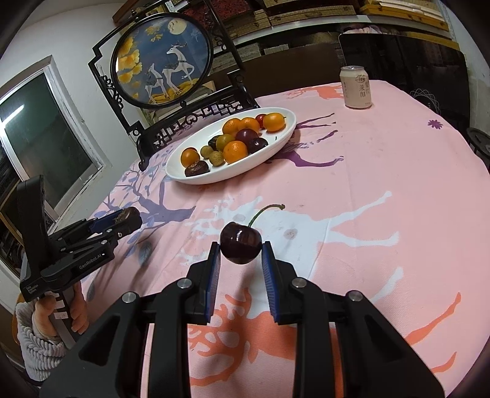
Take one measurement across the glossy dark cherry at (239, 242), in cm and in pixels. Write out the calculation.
Actual span ≈ 2.6 cm
Endpoints: (234, 263), (245, 225)
Span in the image = √((245 − 234)² + (263 − 225)²) = 40 px
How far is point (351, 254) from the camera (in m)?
0.134
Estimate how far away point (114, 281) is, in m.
0.210
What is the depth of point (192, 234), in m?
0.225
